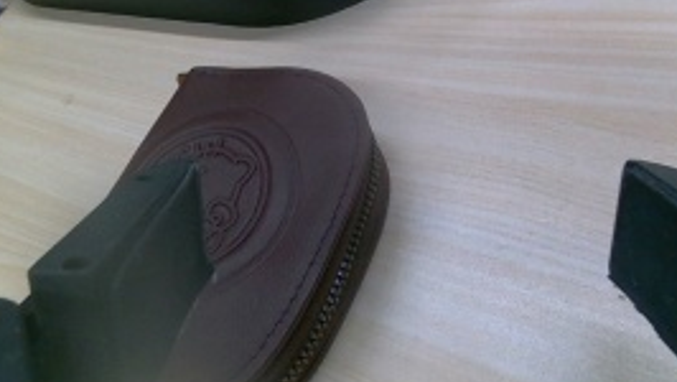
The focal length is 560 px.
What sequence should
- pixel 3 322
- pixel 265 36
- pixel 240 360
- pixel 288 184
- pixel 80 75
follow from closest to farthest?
pixel 3 322
pixel 240 360
pixel 288 184
pixel 265 36
pixel 80 75

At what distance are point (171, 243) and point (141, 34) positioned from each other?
0.204m

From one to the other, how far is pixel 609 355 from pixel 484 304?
3.2 cm

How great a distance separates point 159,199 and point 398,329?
91mm

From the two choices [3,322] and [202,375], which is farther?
[202,375]

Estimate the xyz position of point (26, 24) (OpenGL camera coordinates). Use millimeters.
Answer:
(-169, 91, -300)

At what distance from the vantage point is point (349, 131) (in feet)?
0.523

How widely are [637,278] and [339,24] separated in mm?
157

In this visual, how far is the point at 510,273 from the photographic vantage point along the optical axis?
0.493ft

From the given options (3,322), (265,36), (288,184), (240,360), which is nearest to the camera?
(3,322)

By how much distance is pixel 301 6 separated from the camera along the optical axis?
216 mm

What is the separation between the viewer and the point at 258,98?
0.176 meters

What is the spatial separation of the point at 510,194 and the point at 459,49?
0.194 ft

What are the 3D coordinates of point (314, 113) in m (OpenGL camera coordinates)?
(-0.007, 0.023, -0.166)

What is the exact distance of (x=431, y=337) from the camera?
150mm

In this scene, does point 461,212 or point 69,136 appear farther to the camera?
point 69,136

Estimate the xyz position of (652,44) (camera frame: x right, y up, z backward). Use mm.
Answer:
(98, 45, -165)

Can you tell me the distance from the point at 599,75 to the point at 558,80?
0.47 inches

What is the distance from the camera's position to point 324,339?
0.495ft

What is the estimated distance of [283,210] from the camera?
0.501ft

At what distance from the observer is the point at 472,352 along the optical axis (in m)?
0.145

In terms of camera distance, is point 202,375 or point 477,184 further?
point 477,184

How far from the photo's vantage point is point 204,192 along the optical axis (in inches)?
6.48
